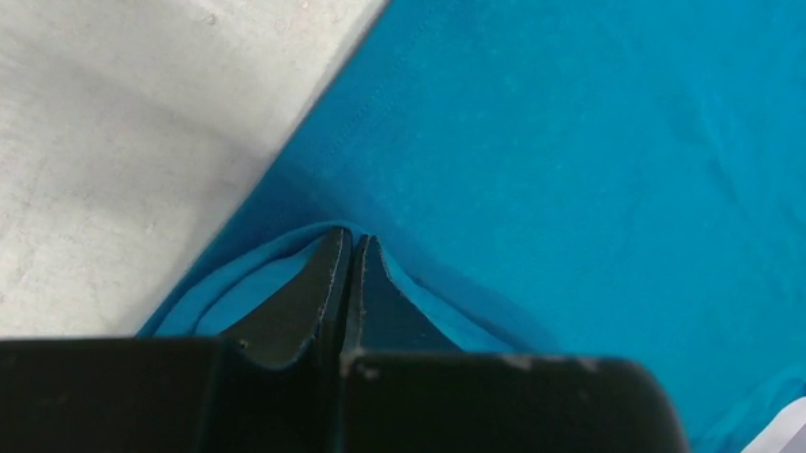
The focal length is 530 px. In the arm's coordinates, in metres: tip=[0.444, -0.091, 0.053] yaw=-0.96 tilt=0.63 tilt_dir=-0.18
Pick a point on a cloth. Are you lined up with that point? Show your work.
Cloth: pixel (564, 125)
Going straight down, the gripper lands at: (307, 193)
Gap right in the image ~ 0.111 m
Gap up in the image ~ 0.008 m
Image right, in the arm's axes = (cos(yaw), sin(yaw)) = (cos(-0.96), sin(-0.96)) = (0.574, -0.819)
Image up, in the arm's axes = (-sin(yaw), cos(yaw)) = (0.819, 0.574)
Move = gap right * image right + gap up * image up = 0.111 * (0.574, -0.819) + 0.008 * (0.819, 0.574) = (0.070, -0.086) m
Goal = tip + move = (0.444, -0.091) + (0.070, -0.086) = (0.514, -0.177) m
Length of the move = sqrt(0.070**2 + (-0.086)**2) = 0.111 m
Lined up (within 0.02 m)? 0.111 >= 0.02, so no
